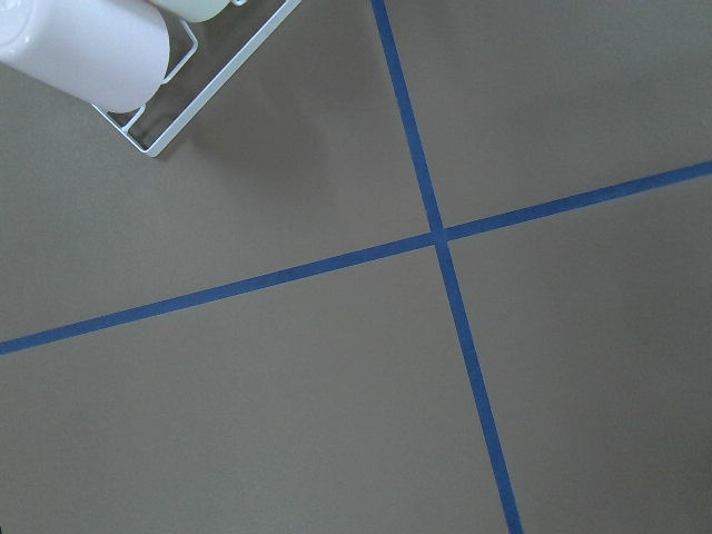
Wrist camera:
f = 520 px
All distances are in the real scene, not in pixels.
As the crow flies, the point at <443, 137> to the point at <402, 455> is 24.3 centimeters.
The point at <443, 137> sits 39.6 centimeters from the camera.
The distance from the camera to the point at <460, 414> is 38.6 centimeters.
Relative to the camera, the point at <52, 482> sits at a depth of 41.6 centimeters.
The estimated distance from the point at <52, 482> to the point at <664, 195> is 52.4 centimeters.
